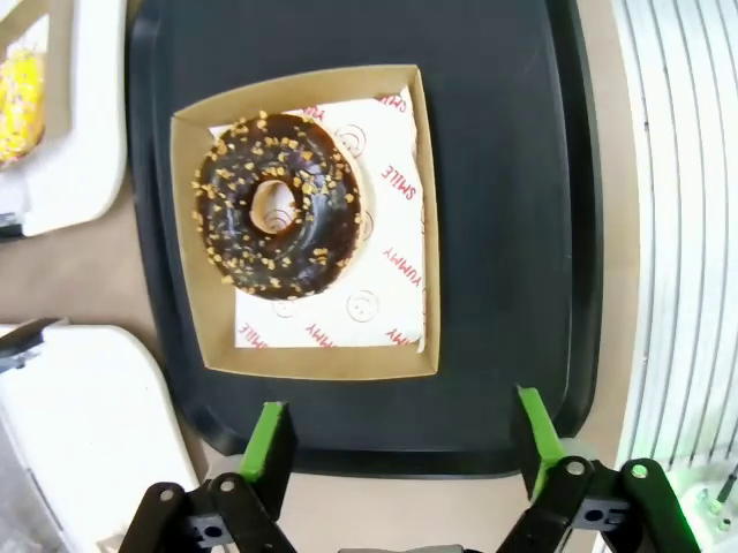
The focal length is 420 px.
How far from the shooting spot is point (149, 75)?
21.9 centimetres

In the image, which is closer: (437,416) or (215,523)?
(215,523)

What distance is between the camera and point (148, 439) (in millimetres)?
293

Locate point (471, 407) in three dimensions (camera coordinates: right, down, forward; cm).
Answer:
(5.6, 6.6, 24.1)

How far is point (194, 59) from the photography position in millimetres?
216

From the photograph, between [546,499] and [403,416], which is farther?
[403,416]

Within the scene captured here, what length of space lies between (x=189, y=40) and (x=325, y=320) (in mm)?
201

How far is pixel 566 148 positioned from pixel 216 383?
264 millimetres

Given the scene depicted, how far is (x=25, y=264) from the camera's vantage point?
0.950 feet

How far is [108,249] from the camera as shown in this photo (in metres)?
0.264

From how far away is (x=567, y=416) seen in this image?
0.744 ft

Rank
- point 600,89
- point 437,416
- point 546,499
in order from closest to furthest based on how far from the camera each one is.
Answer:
point 546,499
point 600,89
point 437,416

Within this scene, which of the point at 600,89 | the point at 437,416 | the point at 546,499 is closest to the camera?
the point at 546,499

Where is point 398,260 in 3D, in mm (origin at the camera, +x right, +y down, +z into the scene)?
(11, -20, 220)

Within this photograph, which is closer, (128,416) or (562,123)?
(562,123)

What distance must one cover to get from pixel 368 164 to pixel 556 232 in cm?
10.7

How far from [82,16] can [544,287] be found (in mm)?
390

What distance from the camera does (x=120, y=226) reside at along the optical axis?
25.7cm

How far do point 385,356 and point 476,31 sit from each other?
188 mm

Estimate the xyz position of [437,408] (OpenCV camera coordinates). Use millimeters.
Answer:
(37, 67, 244)

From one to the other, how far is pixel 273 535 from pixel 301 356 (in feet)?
0.539

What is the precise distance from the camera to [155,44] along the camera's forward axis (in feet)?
0.704

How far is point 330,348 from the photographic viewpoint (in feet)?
0.785
